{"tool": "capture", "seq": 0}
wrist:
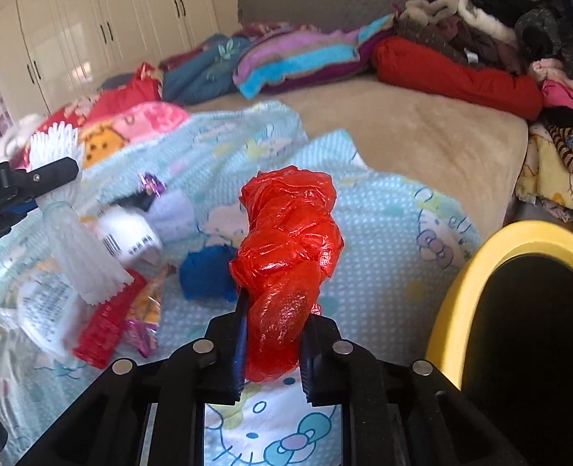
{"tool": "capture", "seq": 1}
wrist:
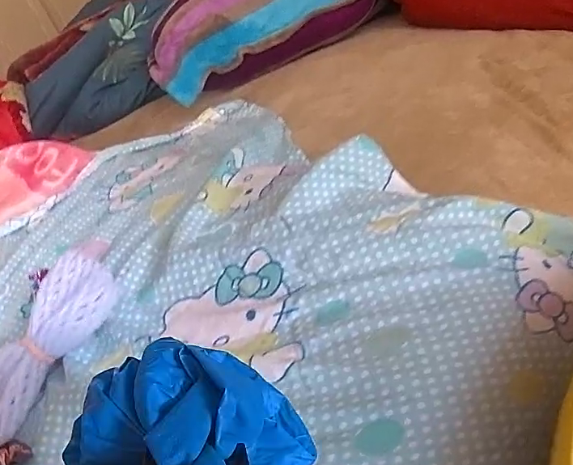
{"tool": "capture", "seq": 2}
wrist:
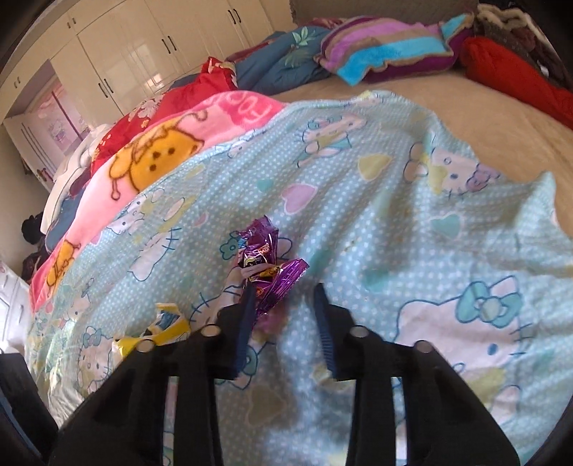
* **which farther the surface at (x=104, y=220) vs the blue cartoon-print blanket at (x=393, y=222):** the surface at (x=104, y=220)
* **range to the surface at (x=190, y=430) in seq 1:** 4 inches
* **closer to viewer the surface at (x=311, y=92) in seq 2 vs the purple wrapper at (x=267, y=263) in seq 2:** the purple wrapper at (x=267, y=263) in seq 2
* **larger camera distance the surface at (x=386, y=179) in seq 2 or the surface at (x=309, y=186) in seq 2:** the surface at (x=309, y=186) in seq 2
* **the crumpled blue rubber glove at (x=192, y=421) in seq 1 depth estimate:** 4 inches
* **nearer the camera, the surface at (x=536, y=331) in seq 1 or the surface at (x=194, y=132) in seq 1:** the surface at (x=536, y=331) in seq 1
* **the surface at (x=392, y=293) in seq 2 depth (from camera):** 5 inches
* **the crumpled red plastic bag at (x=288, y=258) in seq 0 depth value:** 5 inches
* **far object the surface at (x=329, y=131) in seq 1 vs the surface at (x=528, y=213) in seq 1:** the surface at (x=329, y=131) in seq 1
